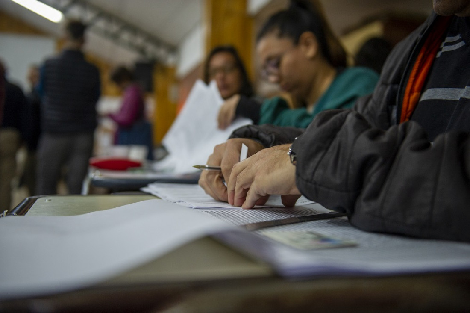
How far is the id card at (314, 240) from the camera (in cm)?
27.0
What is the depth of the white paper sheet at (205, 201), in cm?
54.3
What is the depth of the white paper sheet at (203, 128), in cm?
105.3
